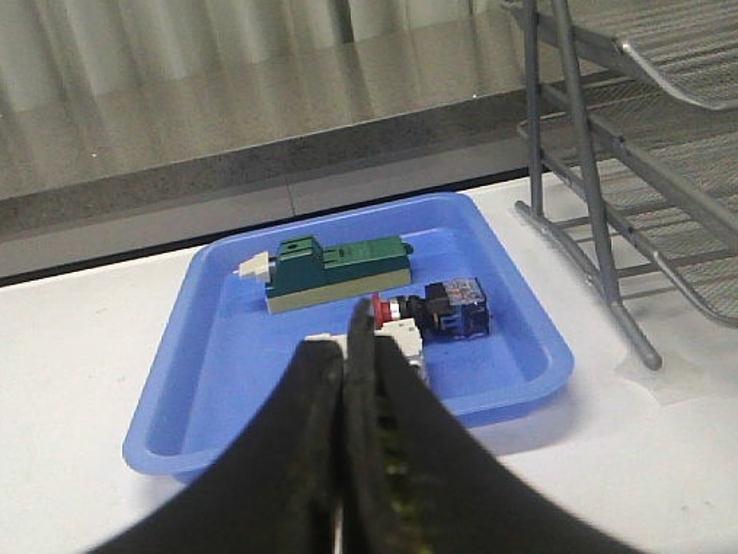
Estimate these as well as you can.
camera proximity the spot at x=332, y=473 vs the spot at x=328, y=348 = the spot at x=332, y=473
the spot at x=42, y=0 range from camera = 119.5 cm
nearer to lens (the spot at x=10, y=31 / the spot at x=593, y=519) = the spot at x=593, y=519
straight-line distance the spot at x=593, y=146 to the spot at x=140, y=455 = 33.0 cm
